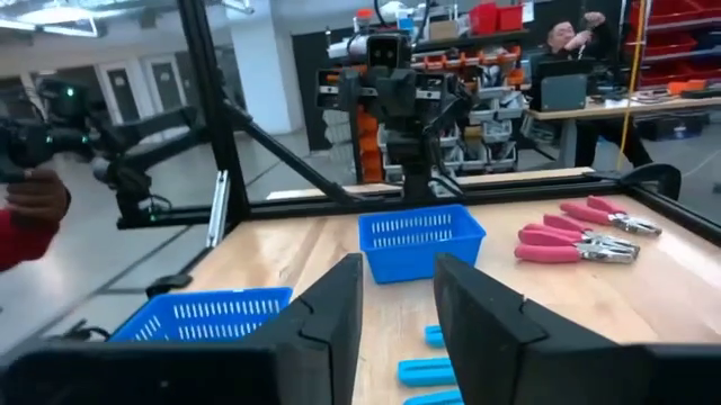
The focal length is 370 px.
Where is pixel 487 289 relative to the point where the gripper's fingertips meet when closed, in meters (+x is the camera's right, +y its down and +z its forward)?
(0.017, 0.000, -0.030)

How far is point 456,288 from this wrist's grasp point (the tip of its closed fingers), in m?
0.03

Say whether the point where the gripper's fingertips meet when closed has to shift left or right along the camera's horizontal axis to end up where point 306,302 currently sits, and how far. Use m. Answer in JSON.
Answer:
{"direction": "left", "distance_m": 0.022}

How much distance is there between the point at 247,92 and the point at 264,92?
0.757 ft

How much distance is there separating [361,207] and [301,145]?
360.1 cm

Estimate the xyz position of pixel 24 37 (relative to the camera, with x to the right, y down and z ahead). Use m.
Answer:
(-3.145, -1.552, 3.375)

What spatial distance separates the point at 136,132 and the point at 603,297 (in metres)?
0.84

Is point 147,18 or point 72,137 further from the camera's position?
point 147,18

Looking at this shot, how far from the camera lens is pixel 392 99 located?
476 millimetres

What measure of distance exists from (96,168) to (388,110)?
596 millimetres

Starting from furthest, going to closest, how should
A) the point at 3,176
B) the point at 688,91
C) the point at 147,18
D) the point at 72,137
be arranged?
the point at 147,18 > the point at 688,91 > the point at 72,137 > the point at 3,176

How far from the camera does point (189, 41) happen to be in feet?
2.04

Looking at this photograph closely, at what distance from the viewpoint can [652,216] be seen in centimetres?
54.5

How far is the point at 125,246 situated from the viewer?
2854 millimetres

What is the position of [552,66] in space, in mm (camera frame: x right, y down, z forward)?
(1065, -770, 2030)

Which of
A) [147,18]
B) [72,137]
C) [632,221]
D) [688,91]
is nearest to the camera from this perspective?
[632,221]

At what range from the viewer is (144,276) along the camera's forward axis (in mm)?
2379

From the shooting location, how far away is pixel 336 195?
705 millimetres

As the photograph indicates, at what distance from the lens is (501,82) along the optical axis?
203.3cm

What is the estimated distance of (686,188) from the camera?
2588 millimetres

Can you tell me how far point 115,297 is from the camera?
2.12 metres

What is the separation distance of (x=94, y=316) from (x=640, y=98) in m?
3.27

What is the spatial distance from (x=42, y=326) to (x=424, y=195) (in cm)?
230.3

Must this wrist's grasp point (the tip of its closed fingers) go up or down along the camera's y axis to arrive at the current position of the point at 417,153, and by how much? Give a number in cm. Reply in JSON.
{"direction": "up", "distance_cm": 10.8}

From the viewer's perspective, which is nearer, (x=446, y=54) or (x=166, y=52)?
(x=446, y=54)

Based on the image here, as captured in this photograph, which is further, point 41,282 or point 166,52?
point 166,52

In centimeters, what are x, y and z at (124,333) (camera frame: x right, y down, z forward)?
(-22.2, 12.1, 33.7)
